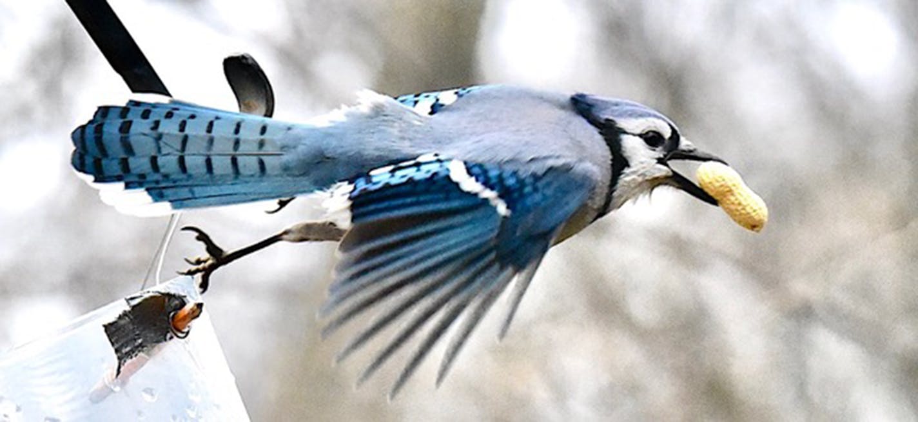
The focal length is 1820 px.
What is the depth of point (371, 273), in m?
0.743
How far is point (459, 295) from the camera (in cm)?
75.4
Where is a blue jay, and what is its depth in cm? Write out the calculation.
Pixel: (402, 191)
Endpoints: (76, 168), (714, 200)
Size in pixels = √((714 - 76)² + (200 - 168)²) = 639 px
True size ≈ 27.0 cm
Distance = focal length × true size / size in pixels = 1820 × 27.0 / 639 = 76.9 cm
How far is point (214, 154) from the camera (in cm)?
76.1
